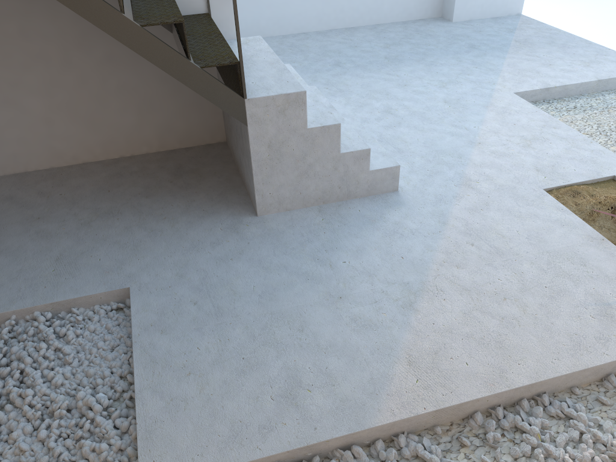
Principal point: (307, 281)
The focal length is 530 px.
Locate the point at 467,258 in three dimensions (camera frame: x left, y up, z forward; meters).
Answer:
(-0.86, 0.12, 2.87)

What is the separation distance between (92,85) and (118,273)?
5.09ft

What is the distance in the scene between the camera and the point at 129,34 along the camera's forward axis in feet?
8.11

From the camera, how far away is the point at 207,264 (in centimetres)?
291

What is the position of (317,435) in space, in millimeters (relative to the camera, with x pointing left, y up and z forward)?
(-38, -593, 2046)

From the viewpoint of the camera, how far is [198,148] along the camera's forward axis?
4033 millimetres

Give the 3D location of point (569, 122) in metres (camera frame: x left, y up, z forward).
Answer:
(-2.19, 1.33, 4.45)

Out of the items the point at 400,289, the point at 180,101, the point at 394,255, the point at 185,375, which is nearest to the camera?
the point at 185,375

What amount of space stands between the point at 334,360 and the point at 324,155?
136 centimetres

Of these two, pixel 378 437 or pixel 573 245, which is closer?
pixel 378 437

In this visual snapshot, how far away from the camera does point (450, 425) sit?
2.19 meters

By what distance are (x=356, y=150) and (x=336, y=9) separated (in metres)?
4.03

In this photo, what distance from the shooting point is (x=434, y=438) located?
2147 mm

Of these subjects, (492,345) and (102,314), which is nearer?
(492,345)

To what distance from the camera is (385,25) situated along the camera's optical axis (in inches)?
258

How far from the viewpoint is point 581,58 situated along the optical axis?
17.6 ft

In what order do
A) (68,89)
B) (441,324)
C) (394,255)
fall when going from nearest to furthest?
(441,324)
(394,255)
(68,89)

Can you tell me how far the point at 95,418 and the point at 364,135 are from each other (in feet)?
8.28

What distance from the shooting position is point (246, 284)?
2764 mm

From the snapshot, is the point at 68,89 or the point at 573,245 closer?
the point at 573,245

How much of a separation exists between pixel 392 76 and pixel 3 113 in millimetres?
3366

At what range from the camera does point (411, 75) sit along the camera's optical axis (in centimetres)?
514

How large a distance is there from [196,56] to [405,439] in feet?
7.10
